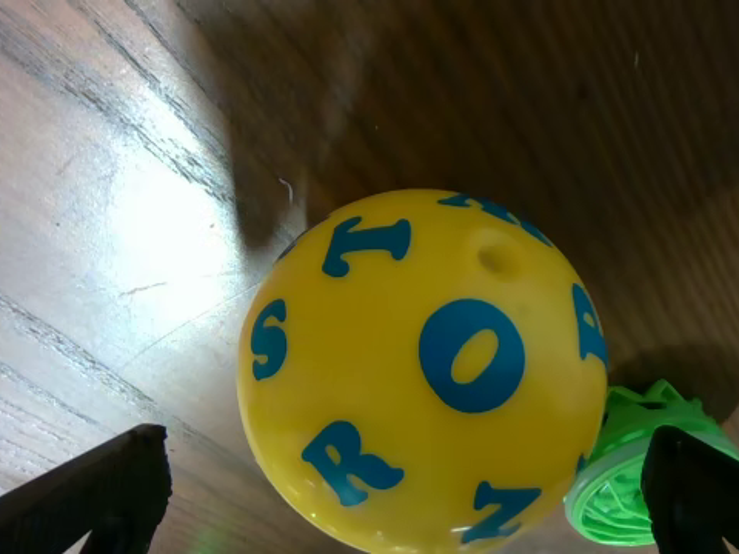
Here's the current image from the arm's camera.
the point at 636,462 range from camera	0.13 m
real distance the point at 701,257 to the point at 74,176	0.15 m
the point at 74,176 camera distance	0.11 m
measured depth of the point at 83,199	0.11 m
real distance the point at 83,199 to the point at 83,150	0.01 m
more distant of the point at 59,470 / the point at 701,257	the point at 701,257
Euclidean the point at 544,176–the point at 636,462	0.08 m
